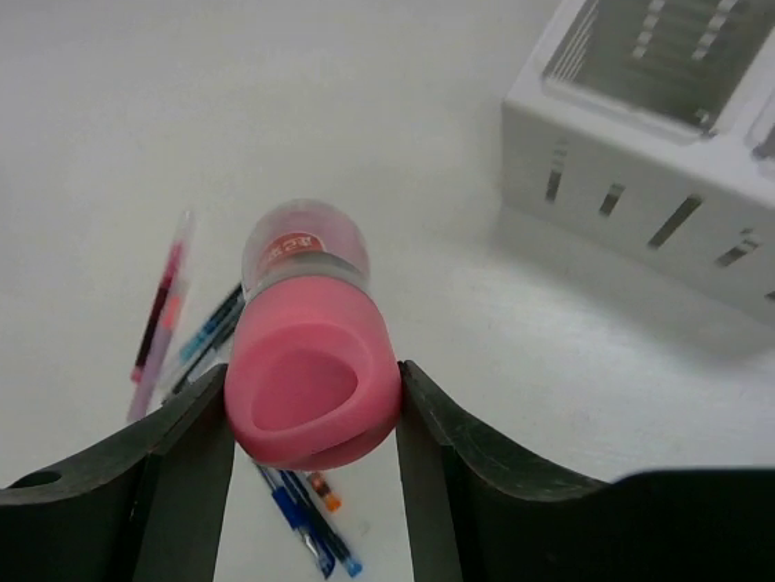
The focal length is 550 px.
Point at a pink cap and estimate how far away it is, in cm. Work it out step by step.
Location: (313, 378)
Opposite edges: (313, 276), (313, 469)
Span in the image = 469 - 276 = 193 px
True span ≈ 4.7 cm
Depth = focal length × true span / span in the image = 550 × 4.7 / 193 = 13.4 cm
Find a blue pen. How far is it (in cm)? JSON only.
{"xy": [293, 512], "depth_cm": 36.0}
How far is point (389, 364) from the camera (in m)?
0.130
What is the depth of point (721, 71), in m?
0.275
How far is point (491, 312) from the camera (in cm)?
35.5
